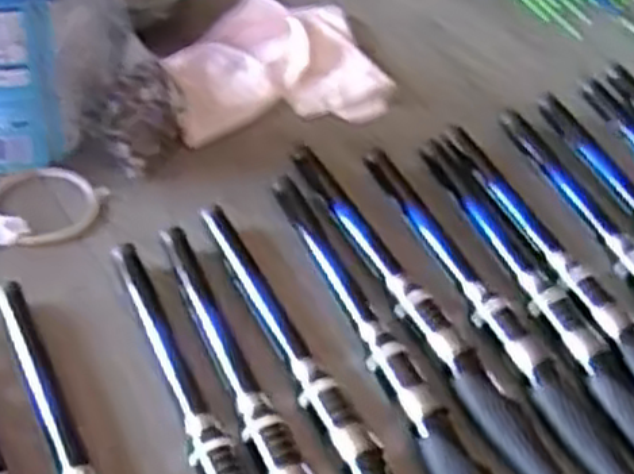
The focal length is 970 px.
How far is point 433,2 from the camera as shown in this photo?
3.372 ft

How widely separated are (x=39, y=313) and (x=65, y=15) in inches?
8.40

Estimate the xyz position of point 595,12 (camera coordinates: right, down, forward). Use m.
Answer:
(0.278, -0.225, 0.981)

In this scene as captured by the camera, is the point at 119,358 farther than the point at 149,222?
No

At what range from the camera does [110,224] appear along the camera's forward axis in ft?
2.388

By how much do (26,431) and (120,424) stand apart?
0.195 ft

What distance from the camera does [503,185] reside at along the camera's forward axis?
2.593ft

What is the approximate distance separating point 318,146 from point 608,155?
244 mm

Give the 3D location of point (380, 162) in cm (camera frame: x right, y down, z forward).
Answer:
(5.1, -6.0, 78.2)

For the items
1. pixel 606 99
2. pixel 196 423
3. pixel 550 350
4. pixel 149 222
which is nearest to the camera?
pixel 196 423

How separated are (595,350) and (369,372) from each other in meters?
0.151

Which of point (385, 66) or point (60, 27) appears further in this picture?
point (385, 66)

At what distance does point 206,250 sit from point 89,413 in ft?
0.492

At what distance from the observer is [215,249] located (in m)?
0.714

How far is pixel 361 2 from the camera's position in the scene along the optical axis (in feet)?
3.474

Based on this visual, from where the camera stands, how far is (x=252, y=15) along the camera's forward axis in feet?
2.882

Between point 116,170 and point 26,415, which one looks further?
point 116,170

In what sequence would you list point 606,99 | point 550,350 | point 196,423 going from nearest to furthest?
point 196,423 → point 550,350 → point 606,99

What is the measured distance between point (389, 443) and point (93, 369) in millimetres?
200

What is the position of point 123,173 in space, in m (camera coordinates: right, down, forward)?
(-0.153, -0.050, 0.763)

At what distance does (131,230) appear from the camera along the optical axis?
0.724 meters

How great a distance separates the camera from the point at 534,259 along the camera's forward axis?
72.7 centimetres

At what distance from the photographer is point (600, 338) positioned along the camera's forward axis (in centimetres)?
67.1
